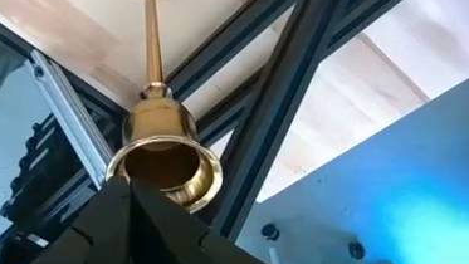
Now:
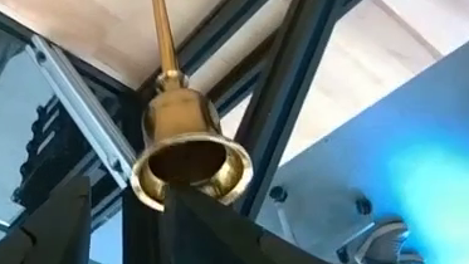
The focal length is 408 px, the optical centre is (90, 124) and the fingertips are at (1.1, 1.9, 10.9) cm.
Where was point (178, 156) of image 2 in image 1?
[155, 162]
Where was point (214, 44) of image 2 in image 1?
[204, 74]
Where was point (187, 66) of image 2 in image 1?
[178, 93]
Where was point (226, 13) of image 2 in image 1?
[219, 43]
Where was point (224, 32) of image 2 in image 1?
[215, 62]
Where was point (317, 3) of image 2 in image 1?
[305, 37]
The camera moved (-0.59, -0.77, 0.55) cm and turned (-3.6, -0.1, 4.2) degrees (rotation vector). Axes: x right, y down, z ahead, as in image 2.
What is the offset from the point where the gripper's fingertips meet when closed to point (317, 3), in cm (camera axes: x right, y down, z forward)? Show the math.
In image 1: (305, 37)
Lens distortion: small
With the camera's turn undone = (305, 37) rotated by (3.6, 0.1, -4.2) degrees = (302, -6)
Shift in x = 302 - 317 = -15 px
Pixels from centre = 302 - 90 = 212 px
Depth = (focal length · move right - pixels from centre · move ahead) / shift = (408 · (-0.59) - 212 · 0.55) / (-15) = (-240.72 - 116.6) / (-15) = -357.32 / (-15) = 23.8 cm
Right of the camera ≈ 13.4 cm
Down from the camera ≈ -7.2 cm
From the fingertips = (right, down, depth) - fingertips = (13.4, -7.2, 23.8) - (1.1, 1.9, 10.9) = (12.3, -9.1, 12.9) cm
If I closed now, would that point be between the fingertips? no
